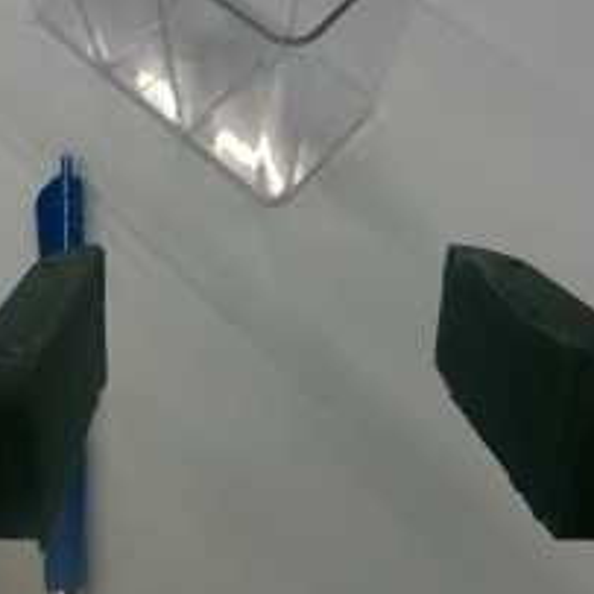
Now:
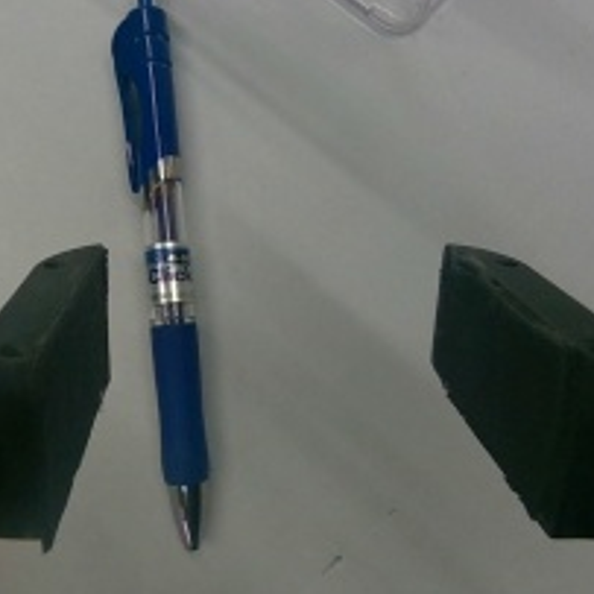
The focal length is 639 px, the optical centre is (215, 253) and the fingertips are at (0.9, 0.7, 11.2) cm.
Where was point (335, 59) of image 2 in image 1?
[219, 223]
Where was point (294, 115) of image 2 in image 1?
[183, 268]
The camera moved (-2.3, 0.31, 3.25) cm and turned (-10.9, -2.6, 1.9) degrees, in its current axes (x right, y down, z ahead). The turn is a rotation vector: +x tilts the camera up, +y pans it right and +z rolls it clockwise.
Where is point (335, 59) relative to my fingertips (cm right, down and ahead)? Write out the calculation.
Same point in image 1: (219, 223)
Lens distortion: small
With the camera's turn undone = (219, 223) rotated by (10.9, 2.6, -1.9) degrees = (246, 98)
Disparity in x = 246 − 335 = -89 px
Pixels from centre = 246 − 215 = 31 px
Depth = (focal length × move right − pixels from centre × move ahead) / disparity = (639 × (-2.3) − 31 × 3.25) / (-89) = (-1469.7 − 100.75) / (-89) = -1570.45 / (-89) = 17.6 cm
Right of the camera = (x − centre x) × depth / focal length = (335 − 215) × 17.6 / 639 = 3.3 cm
Down from the camera = (y − centre y) × depth / focal length = (59 − 253) × 17.6 / 639 = -5.3 cm
From the fingertips = (right, down, depth) − fingertips = (3.3, -5.3, 17.6) − (0.9, 0.7, 11.2) = (2.4, -6.0, 6.4) cm
Between the fingers? no
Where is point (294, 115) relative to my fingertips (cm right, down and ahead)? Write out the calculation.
Same point in image 1: (183, 268)
Lens distortion: small
With the camera's turn undone = (183, 268) rotated by (10.9, 2.6, -1.9) degrees = (210, 146)
Disparity in x = 210 − 294 = -84 px
Pixels from centre = 210 − 215 = -5 px
Depth = (focal length × move right − pixels from centre × move ahead) / disparity = (639 × (-2.3) − (-5) × 3.25) / (-84) = (-1469.7 − (-16.25)) / (-84) = -1453.45 / (-84) = 17.3 cm
Right of the camera = (x − centre x) × depth / focal length = (294 − 215) × 17.3 / 639 = 2.1 cm
Down from the camera = (y − centre y) × depth / focal length = (115 − 253) × 17.3 / 639 = -3.7 cm
From the fingertips = (right, down, depth) − fingertips = (2.1, -3.7, 17.3) − (0.9, 0.7, 11.2) = (1.2, -4.4, 6.1) cm
Between the fingers? no
